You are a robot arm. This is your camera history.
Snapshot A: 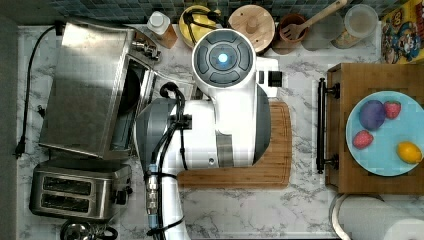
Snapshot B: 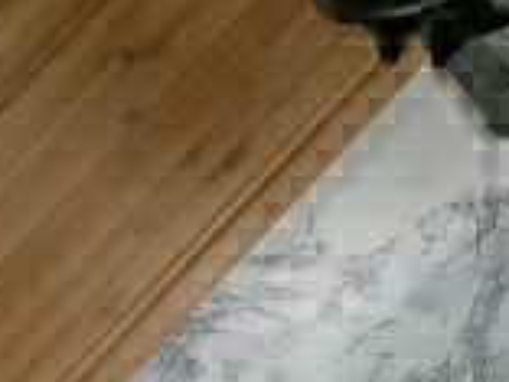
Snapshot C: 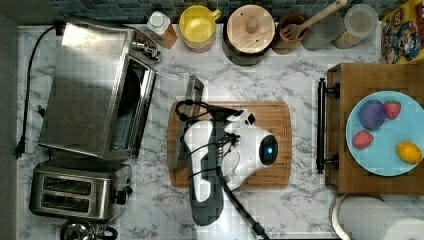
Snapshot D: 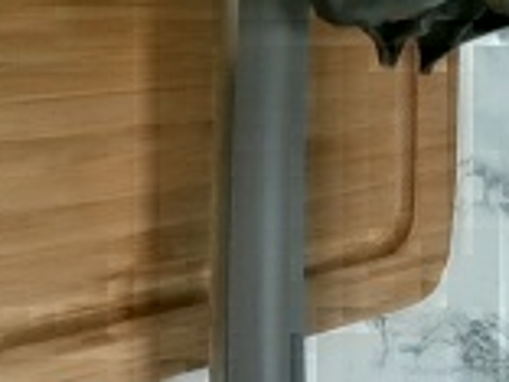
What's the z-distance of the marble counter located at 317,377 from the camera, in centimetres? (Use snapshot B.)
50.8 centimetres
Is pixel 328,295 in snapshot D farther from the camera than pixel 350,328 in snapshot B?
no
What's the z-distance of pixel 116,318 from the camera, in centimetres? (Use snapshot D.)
20.9 centimetres
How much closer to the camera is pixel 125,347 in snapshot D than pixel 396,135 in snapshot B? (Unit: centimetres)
30.7 centimetres
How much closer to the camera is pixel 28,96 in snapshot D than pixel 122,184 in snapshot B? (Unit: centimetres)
29.9 centimetres
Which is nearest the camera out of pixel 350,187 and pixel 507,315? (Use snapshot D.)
pixel 350,187
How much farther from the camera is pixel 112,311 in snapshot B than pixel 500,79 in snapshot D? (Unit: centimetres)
18.7 centimetres
